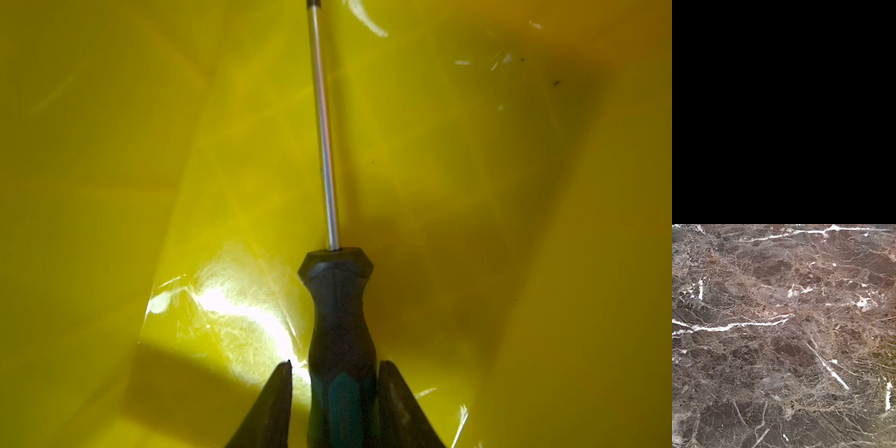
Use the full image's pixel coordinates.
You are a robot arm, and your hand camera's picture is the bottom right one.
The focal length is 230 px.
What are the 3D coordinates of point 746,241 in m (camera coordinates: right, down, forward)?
(-0.071, -0.156, 0.433)

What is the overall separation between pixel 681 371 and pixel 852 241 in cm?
36.5

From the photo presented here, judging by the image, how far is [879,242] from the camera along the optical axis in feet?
1.519

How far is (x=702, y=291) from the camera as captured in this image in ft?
1.221

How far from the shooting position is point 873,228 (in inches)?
18.83

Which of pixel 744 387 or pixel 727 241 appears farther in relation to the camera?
pixel 727 241

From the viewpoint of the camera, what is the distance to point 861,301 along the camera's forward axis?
0.396 metres

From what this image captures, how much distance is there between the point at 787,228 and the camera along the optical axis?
1.502 ft

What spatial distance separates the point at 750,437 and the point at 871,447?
6.03 inches

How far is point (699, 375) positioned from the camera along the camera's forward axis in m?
0.306

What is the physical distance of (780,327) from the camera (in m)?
0.357

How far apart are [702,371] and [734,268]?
180 millimetres

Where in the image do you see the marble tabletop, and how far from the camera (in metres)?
(750,346), 0.336 metres

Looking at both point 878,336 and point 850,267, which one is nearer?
point 878,336

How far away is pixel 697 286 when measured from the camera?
37.6 centimetres

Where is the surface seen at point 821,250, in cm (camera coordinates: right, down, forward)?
(6.2, -13.8, 44.0)

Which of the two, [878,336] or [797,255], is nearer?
[878,336]

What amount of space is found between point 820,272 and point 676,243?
26.0 centimetres
